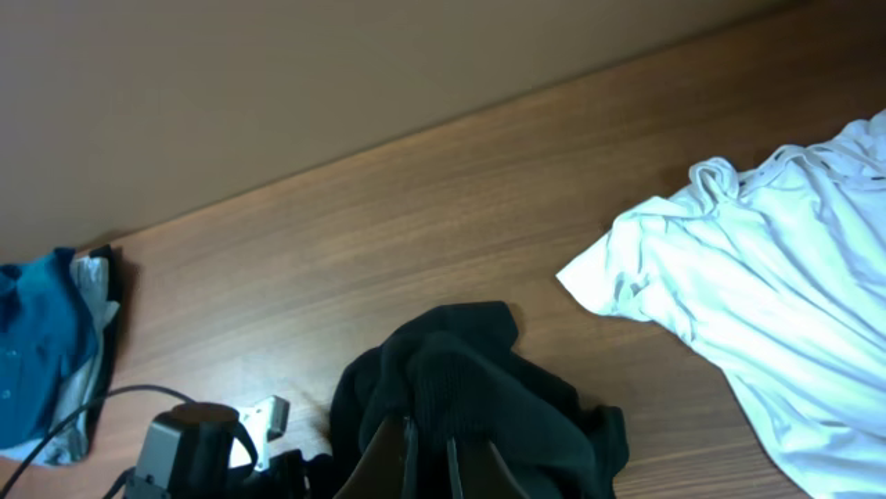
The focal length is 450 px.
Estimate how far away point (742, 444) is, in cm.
44.4
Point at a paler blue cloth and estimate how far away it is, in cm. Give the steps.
Location: (47, 334)
Opposite edges: (48, 255), (48, 429)
Size in pixels = 429 − 255 = 174 px
Real size ≈ 25.4 cm
Depth = focal length × real size / size in pixels = 450 × 25.4 / 174 = 65.7 cm
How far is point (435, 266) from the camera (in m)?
0.61
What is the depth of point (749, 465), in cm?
43.6
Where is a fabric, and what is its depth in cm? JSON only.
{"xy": [742, 262], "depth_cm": 50.3}
